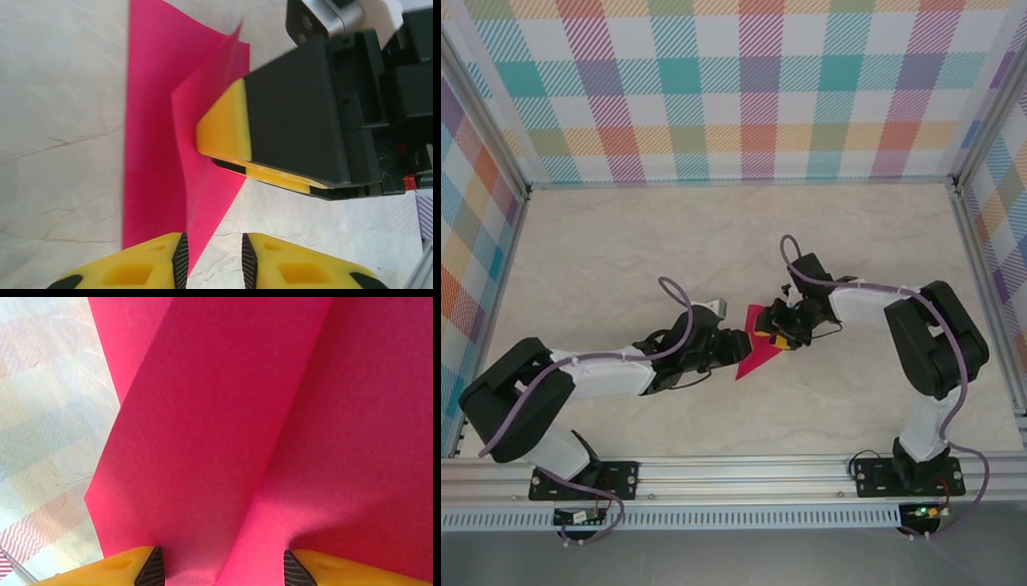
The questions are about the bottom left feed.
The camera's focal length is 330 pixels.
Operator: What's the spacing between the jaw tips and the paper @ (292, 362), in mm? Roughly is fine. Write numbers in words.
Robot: sixty millimetres
